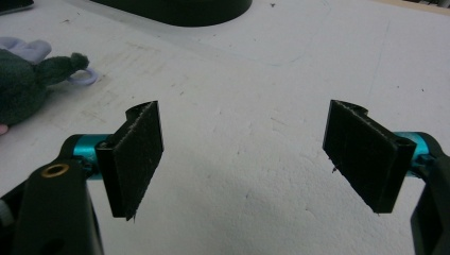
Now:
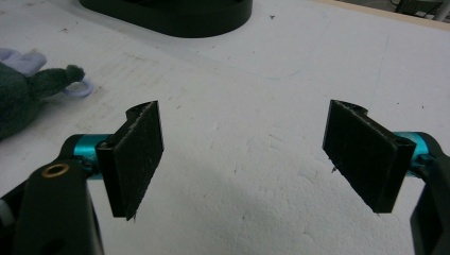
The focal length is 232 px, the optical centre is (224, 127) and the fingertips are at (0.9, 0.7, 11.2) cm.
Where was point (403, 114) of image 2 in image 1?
[403, 97]
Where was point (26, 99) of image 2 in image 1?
[33, 86]
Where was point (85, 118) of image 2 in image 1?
[91, 105]
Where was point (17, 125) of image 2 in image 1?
[25, 112]
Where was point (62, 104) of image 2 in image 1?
[67, 92]
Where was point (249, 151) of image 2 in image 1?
[252, 134]
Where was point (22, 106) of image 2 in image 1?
[30, 93]
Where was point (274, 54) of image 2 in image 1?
[275, 41]
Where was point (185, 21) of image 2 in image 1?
[186, 10]
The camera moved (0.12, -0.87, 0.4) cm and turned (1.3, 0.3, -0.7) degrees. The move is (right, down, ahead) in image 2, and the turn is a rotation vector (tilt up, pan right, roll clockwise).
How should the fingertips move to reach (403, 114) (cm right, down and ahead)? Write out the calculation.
In image 1: (403, 97)
Lens distortion: small
Without the rotation = (403, 97) rotated by (-1.3, -0.3, 0.7) degrees = (401, 105)
Disparity in y = 105 - 114 = -9 px, too small to triangulate
Estimated depth ≈ 19.7 cm
Right of the camera ≈ 15.4 cm
Down from the camera ≈ -1.1 cm
From the fingertips = (right, down, depth) - fingertips = (15.4, -1.1, 19.7) - (0.9, 0.7, 11.2) = (14.5, -1.8, 8.5) cm
Is that point where the fingertips would close? no
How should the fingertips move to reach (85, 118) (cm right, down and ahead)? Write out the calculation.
In image 1: (91, 105)
Lens distortion: small
Without the rotation = (91, 105) rotated by (-1.3, -0.3, 0.7) degrees = (90, 109)
Disparity in y = 109 - 118 = -9 px, too small to triangulate
Estimated depth ≈ 20.0 cm
Right of the camera = (x - centre x) × depth / focal length = (85 - 224) × 20.0 / 232 = -12.0 cm
Down from the camera = (y - centre y) × depth / focal length = (118 - 127) × 20.0 / 232 = -0.8 cm
From the fingertips = (right, down, depth) - fingertips = (-12.0, -0.8, 20.0) - (0.9, 0.7, 11.2) = (-12.9, -1.5, 8.8) cm
Is that point where the fingertips would close? no
